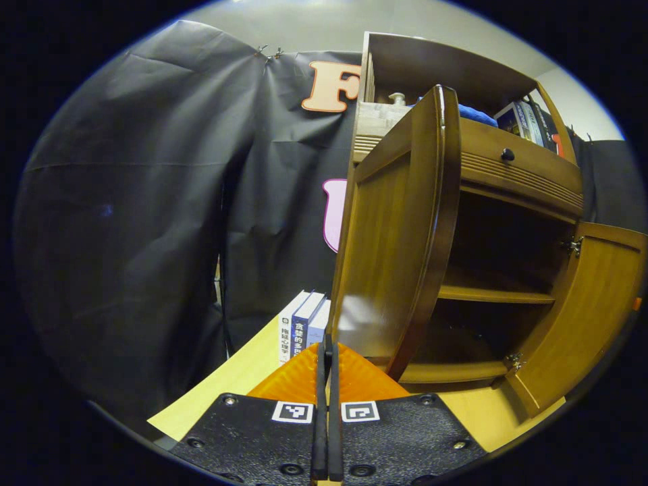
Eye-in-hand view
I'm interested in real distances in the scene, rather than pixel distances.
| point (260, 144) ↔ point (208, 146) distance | 0.206 meters |
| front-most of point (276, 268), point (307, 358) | point (307, 358) |
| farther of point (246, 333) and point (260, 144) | point (246, 333) |
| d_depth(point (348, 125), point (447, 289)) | 0.297 meters |
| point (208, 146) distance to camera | 0.491 meters |
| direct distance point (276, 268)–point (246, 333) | 0.343 meters |
